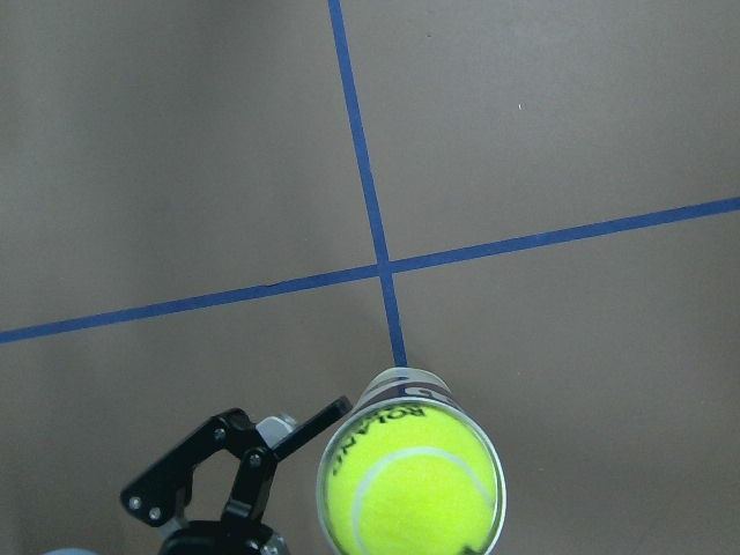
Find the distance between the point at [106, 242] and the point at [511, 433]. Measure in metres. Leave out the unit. 0.375
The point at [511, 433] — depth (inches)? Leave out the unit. 16.3
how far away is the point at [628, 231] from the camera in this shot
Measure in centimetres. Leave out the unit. 41.6
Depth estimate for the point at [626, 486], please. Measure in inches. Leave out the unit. 15.8
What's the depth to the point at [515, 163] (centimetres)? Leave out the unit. 43.0
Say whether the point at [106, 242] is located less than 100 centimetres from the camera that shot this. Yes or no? Yes.
